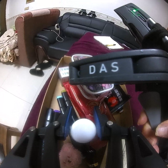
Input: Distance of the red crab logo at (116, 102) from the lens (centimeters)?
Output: The image puts the red crab logo at (116, 102) at a depth of 17.8 cm.
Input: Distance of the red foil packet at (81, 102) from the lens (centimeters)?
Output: The red foil packet at (81, 102) sits 15.4 cm from the camera.
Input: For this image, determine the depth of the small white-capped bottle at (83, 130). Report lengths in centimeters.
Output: Measured from the camera, the small white-capped bottle at (83, 130) is 8.8 cm away.
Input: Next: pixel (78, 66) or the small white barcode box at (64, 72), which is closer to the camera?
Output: Between pixel (78, 66) and the small white barcode box at (64, 72), the one more in the foreground is pixel (78, 66).
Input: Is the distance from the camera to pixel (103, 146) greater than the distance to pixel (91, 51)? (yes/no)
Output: no
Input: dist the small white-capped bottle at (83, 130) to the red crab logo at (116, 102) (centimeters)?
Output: The small white-capped bottle at (83, 130) and the red crab logo at (116, 102) sit about 12.2 cm from each other.
